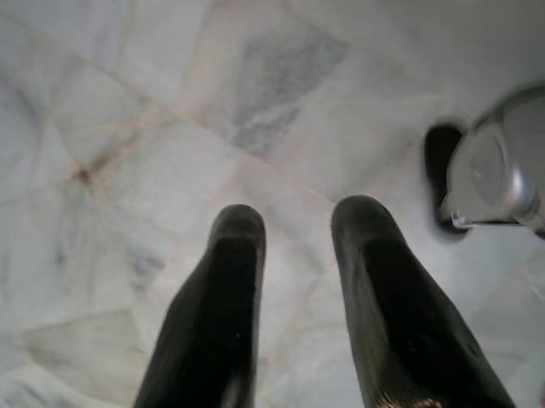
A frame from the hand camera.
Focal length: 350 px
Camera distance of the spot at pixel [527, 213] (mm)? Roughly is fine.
233 millimetres
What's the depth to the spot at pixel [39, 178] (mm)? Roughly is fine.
786 millimetres
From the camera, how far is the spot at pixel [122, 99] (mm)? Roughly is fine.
685 millimetres
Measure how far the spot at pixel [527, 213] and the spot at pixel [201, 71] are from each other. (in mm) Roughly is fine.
565 millimetres
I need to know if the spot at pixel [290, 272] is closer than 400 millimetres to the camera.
no
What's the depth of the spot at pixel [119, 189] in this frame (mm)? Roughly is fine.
723 millimetres
